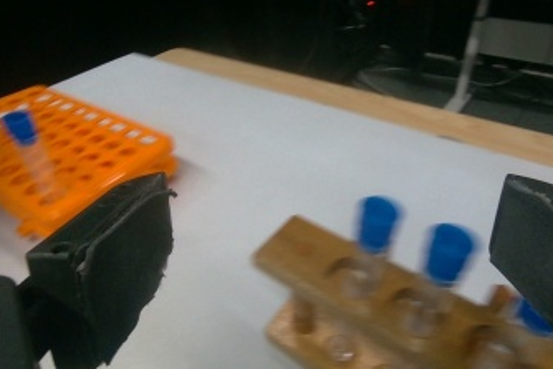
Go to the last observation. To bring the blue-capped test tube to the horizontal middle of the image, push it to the left.
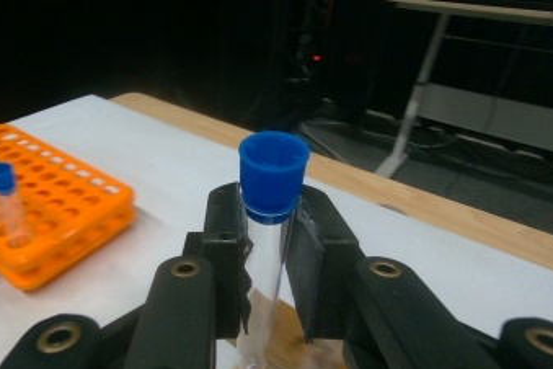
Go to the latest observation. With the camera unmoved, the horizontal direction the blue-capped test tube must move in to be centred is right.
